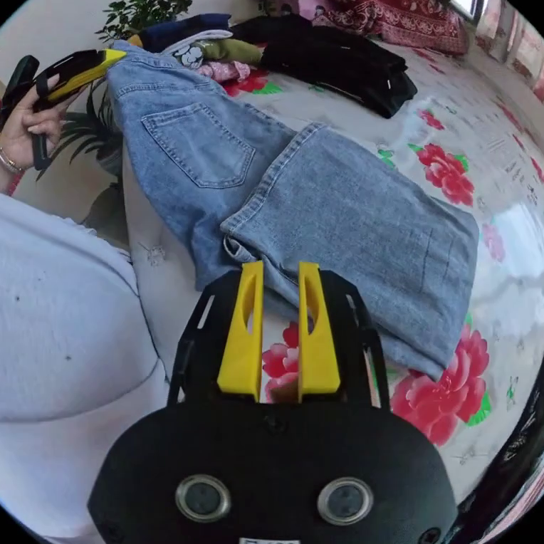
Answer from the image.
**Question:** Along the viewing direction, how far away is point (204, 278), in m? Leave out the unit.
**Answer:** 0.257

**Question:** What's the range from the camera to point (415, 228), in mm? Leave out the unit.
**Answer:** 252

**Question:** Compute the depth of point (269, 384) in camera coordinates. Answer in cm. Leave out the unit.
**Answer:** 23.2

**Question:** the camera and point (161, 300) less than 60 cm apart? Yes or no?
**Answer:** Yes.

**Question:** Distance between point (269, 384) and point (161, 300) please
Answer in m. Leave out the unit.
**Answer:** 0.202

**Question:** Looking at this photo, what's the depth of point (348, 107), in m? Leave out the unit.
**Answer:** 0.351

